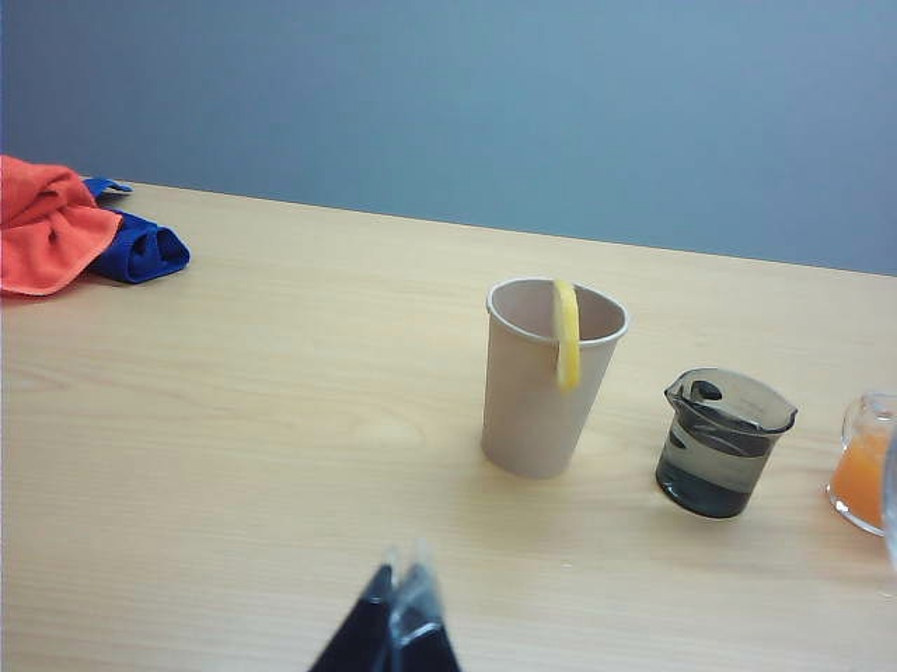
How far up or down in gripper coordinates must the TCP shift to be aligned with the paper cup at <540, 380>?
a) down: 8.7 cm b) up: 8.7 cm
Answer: a
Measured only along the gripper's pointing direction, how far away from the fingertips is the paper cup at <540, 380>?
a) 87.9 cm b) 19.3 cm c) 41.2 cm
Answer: b
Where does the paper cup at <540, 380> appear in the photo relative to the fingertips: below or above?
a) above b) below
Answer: a
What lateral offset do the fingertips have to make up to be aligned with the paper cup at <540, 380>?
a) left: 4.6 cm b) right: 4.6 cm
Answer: b
